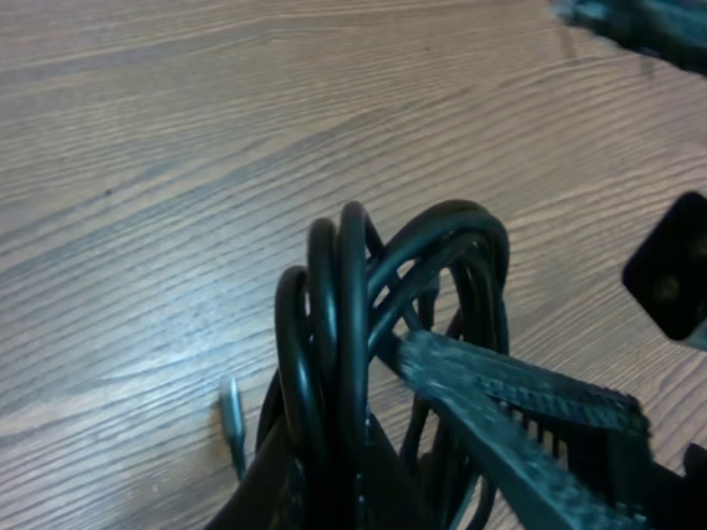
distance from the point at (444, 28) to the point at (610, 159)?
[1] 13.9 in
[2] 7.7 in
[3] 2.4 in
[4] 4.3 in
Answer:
[2] 7.7 in
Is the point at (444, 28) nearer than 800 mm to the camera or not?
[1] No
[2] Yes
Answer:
[2] Yes
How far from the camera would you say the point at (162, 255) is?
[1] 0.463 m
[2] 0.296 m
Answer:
[2] 0.296 m
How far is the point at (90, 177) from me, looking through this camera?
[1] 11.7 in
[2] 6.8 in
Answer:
[1] 11.7 in
